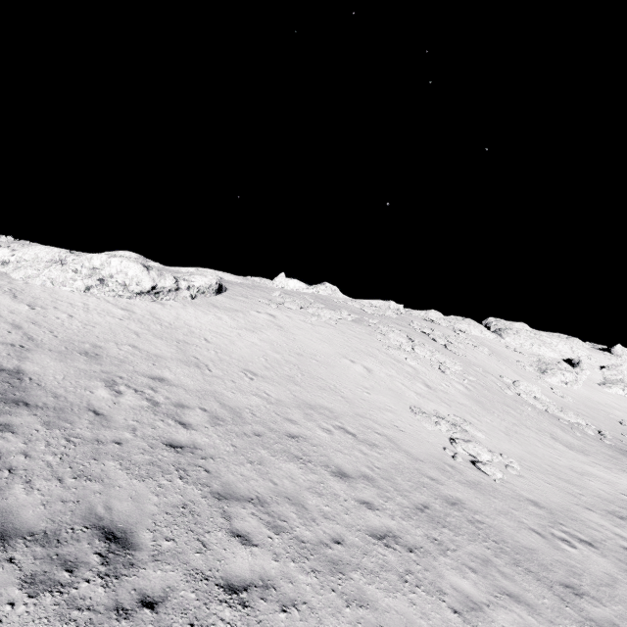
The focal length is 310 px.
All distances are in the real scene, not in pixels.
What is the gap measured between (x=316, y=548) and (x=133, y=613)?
3701 mm

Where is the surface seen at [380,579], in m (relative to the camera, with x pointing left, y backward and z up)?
(-1.44, -6.71, -5.69)

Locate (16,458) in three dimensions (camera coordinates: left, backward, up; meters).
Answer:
(5.94, -6.26, -2.91)

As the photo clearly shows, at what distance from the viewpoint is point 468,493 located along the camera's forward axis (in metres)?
11.7

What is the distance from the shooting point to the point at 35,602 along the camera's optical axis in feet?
13.6

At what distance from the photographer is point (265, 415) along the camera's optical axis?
12.0 meters

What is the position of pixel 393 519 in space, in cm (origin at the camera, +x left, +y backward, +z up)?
(-226, -887, -583)

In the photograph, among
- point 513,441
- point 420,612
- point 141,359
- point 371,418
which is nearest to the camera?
point 420,612

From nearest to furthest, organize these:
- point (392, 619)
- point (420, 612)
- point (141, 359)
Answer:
1. point (392, 619)
2. point (420, 612)
3. point (141, 359)

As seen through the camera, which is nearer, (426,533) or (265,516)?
(265,516)

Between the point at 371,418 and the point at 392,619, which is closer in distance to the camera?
the point at 392,619

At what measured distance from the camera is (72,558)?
4863 millimetres

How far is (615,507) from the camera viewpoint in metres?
14.9

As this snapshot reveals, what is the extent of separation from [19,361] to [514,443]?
927 inches

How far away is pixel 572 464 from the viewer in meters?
18.5

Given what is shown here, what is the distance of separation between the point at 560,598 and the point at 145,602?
10015 mm

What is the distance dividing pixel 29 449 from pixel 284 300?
2424 cm

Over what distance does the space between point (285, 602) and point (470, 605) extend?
4.47 meters

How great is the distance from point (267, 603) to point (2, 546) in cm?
417

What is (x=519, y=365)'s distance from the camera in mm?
46219

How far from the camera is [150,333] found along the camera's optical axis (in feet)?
53.5

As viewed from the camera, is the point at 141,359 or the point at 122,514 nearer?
the point at 122,514

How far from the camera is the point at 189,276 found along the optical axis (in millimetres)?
24547
